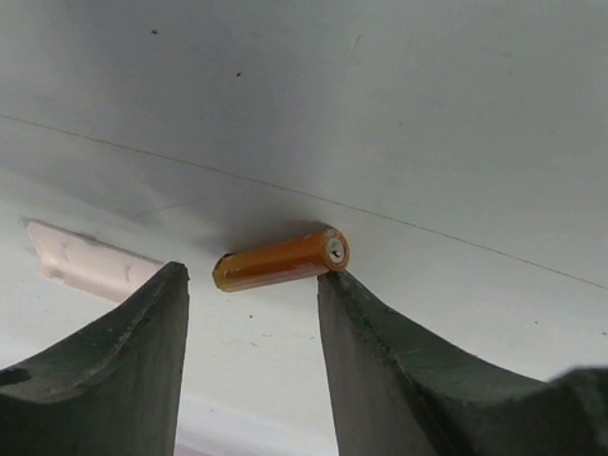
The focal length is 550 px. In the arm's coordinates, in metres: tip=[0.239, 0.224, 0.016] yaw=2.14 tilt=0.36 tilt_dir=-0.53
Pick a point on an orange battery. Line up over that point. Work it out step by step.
Orange battery: at (314, 255)
Where the gripper would land: (255, 272)
Gap right in the picture ≈ 0.014 m
Gap up in the picture ≈ 0.021 m
Picture right, in the arm's axes = (cos(yaw), sin(yaw)) = (cos(2.14), sin(2.14)) = (-0.539, 0.842)
Picture up, in the arm's axes = (-sin(yaw), cos(yaw)) = (-0.842, -0.539)
Move = gap right * picture right + gap up * picture up = 0.014 * (-0.539, 0.842) + 0.021 * (-0.842, -0.539) = (-0.025, 0.000) m
Goal = tip + move = (0.239, 0.224) + (-0.025, 0.000) = (0.214, 0.224) m
Length of the move = sqrt((-0.025)^2 + 0.000^2) = 0.025 m
Already lined up (within 0.02 m)? 0.025 >= 0.02, so no
